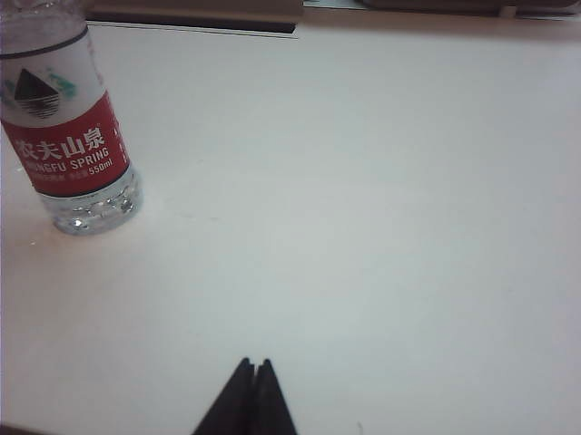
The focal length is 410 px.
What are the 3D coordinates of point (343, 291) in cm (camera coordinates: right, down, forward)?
(2.9, 4.6, 25.2)

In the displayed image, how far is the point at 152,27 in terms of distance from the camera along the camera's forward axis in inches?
24.86

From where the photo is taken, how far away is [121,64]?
20.58 inches

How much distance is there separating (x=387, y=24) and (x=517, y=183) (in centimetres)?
41.8

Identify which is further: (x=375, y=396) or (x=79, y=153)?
(x=79, y=153)

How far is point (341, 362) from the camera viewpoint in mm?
216

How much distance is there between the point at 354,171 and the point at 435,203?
0.232ft

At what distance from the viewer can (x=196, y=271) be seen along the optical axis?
0.264 meters

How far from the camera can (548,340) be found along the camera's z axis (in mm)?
227

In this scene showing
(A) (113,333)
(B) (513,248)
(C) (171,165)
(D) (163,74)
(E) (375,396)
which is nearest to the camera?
(E) (375,396)

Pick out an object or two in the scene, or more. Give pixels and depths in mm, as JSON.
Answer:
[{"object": "bottle", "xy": [68, 135], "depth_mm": 231}]

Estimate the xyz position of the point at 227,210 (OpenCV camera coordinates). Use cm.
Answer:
(-5.1, -0.4, 30.9)

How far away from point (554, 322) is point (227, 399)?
222 millimetres

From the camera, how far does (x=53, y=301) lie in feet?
0.808

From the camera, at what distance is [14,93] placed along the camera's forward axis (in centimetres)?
21.0

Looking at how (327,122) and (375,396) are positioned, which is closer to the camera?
(375,396)

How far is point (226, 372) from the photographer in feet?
0.697

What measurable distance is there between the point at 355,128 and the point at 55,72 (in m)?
0.263
